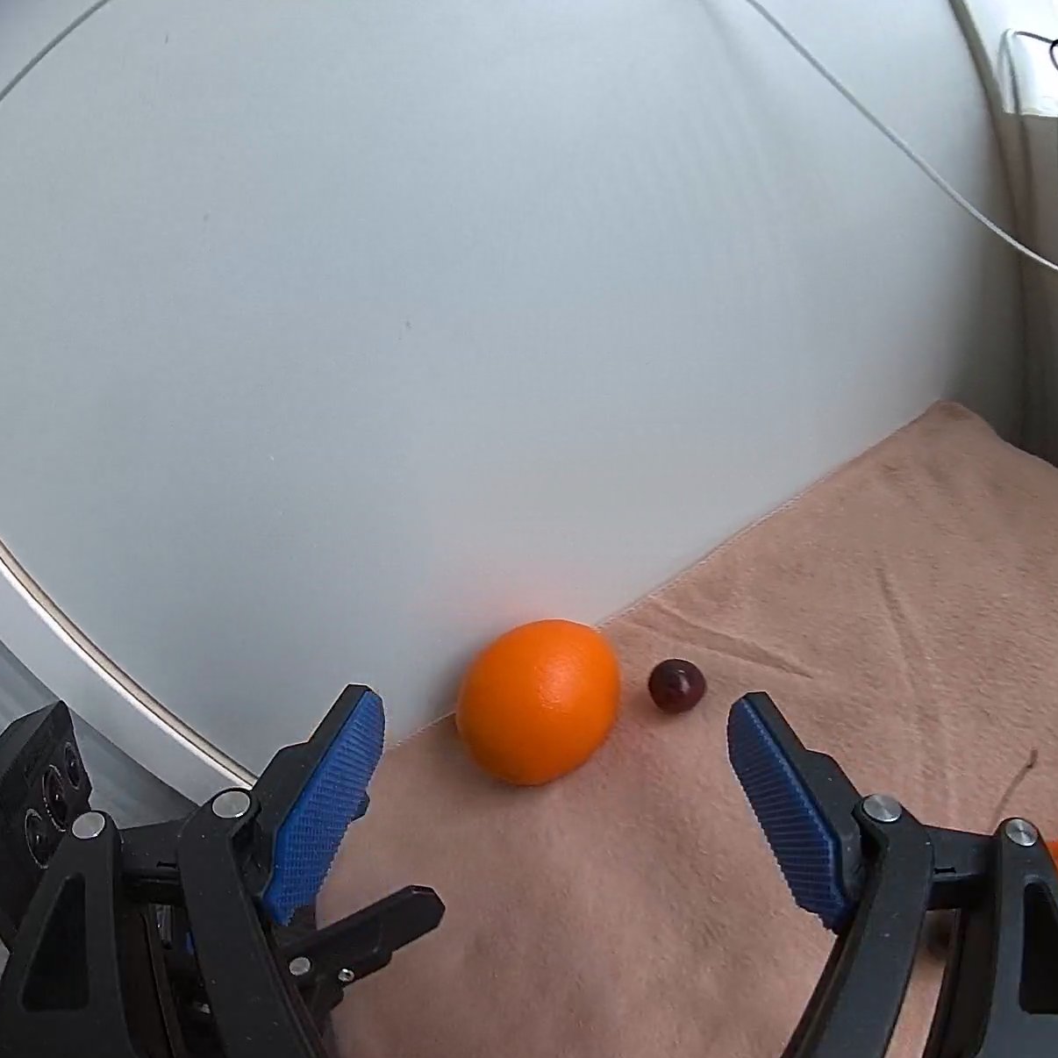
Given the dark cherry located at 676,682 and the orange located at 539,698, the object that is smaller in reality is the dark cherry.
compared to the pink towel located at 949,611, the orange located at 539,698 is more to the left in this shot.
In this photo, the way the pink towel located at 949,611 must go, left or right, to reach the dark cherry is left.
